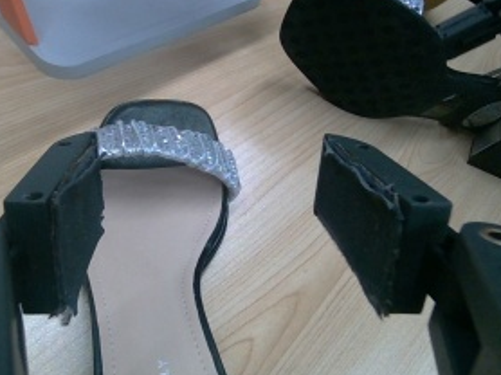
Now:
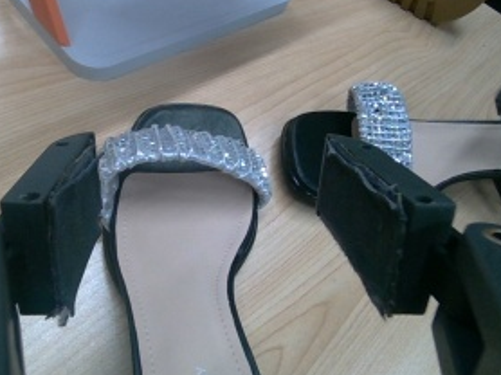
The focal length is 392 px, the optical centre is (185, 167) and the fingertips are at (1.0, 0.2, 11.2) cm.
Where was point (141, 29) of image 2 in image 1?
[112, 27]
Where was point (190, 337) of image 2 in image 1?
[153, 332]
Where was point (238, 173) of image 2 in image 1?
[205, 167]
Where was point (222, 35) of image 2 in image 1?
[195, 30]
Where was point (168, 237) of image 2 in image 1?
[135, 232]
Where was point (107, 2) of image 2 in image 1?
[77, 1]
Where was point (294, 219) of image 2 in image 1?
[266, 211]
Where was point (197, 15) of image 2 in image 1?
[169, 11]
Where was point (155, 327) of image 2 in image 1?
[118, 322]
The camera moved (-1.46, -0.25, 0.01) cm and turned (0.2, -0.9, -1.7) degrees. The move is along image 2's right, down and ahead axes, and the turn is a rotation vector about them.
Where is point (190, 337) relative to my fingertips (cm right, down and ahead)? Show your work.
Match in image 1: (153, 332)
Lens distortion: small
With the camera's turn undone = (153, 332) rotated by (-0.2, 0.9, 1.7) degrees = (154, 332)
Parallax in x = 154 - 190 = -36 px
Pixels from centre = 154 - 185 = -31 px
Depth = (focal length * move right - pixels from centre * move ahead) / parallax = (392 * (-1.46) - (-31) * 0.01) / (-36) = (-572.32 - (-0.31)) / (-36) = -572.01 / (-36) = 15.9 cm
Right of the camera = (x - centre x) * depth / focal length = (190 - 185) * 15.9 / 392 = 0.2 cm
Down from the camera = (y - centre y) * depth / focal length = (337 - 167) * 15.9 / 392 = 6.9 cm
Offset = (right, down, depth) - fingertips = (0.2, 6.9, 15.9) - (1.0, 0.2, 11.2) = (-0.8, 6.7, 4.7) cm
Would the fingertips close on that exact spot? no
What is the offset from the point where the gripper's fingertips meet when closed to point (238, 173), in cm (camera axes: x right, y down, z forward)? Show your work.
Match in image 1: (205, 167)
Lens distortion: small
With the camera's turn undone = (205, 167) rotated by (-0.2, 0.9, 1.7) degrees = (211, 169)
Parallax in x = 211 - 238 = -27 px
Pixels from centre = 211 - 185 = 26 px
Depth = (focal length * move right - pixels from centre * move ahead) / parallax = (392 * (-1.46) - 26 * 0.01) / (-27) = (-572.32 - 0.26) / (-27) = -572.58 / (-27) = 21.2 cm
Right of the camera = (x - centre x) * depth / focal length = (238 - 185) * 21.2 / 392 = 2.9 cm
Down from the camera = (y - centre y) * depth / focal length = (173 - 167) * 21.2 / 392 = 0.3 cm
Offset = (right, down, depth) - fingertips = (2.9, 0.3, 21.2) - (1.0, 0.2, 11.2) = (1.9, 0.1, 10.0) cm
Would the fingertips close on that exact spot? no
